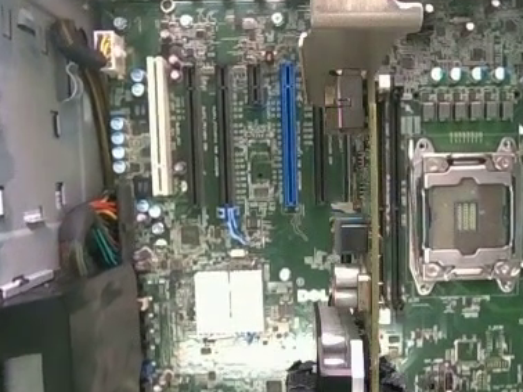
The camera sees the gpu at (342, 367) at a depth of 127 mm.
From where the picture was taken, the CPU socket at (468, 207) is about 347 mm away.
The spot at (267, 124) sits 358 mm from the camera.
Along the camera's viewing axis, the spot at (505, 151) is 344 mm out.
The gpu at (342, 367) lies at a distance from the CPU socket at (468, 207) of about 251 mm.
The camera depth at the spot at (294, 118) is 351 mm.
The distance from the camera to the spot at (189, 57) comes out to 359 mm.
